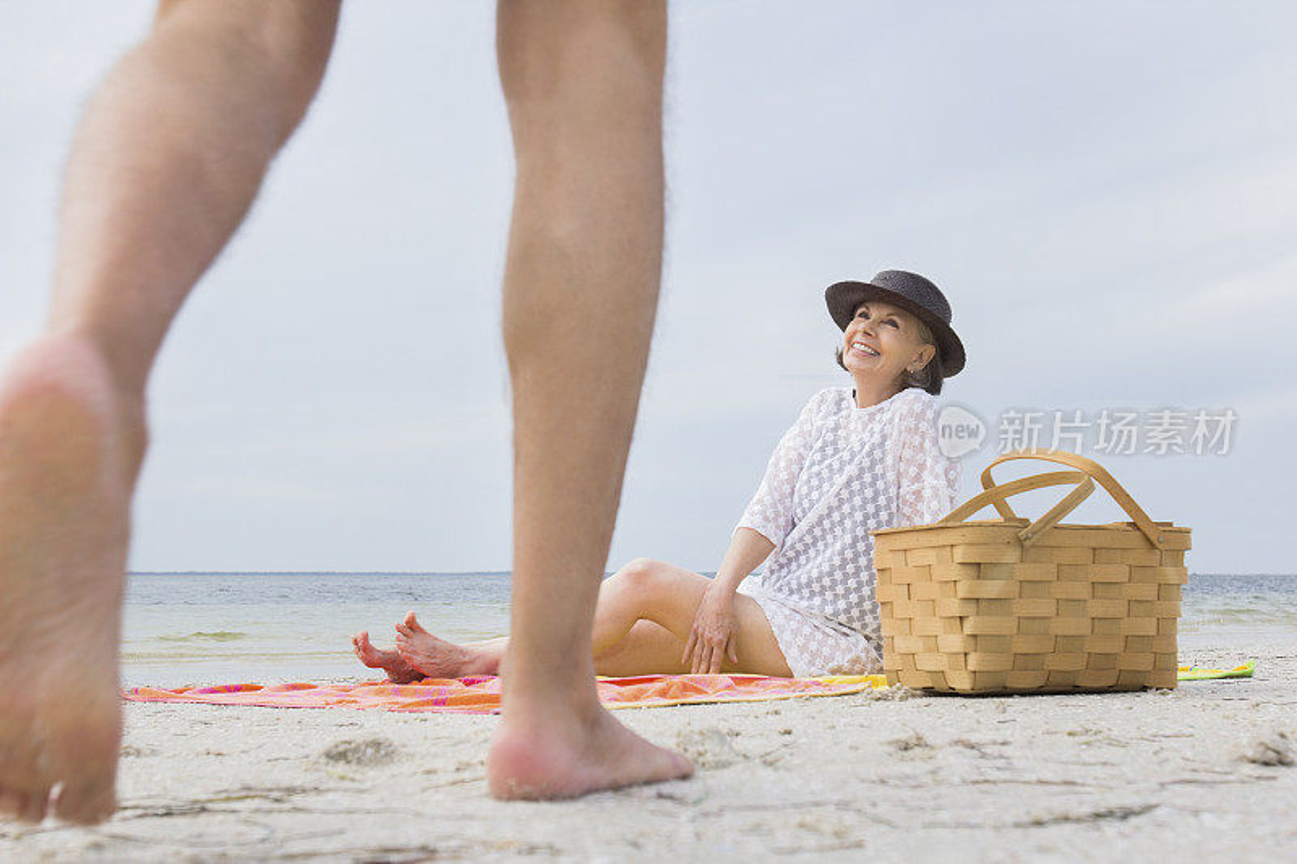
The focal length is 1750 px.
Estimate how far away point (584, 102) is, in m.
1.84
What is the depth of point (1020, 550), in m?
2.77
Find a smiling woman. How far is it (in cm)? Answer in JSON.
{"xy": [783, 524], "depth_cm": 349.3}
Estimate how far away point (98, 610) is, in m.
1.66
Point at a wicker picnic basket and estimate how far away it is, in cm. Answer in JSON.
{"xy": [1033, 592], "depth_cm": 278.2}
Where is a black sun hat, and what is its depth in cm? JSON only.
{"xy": [903, 299], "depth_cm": 351.8}
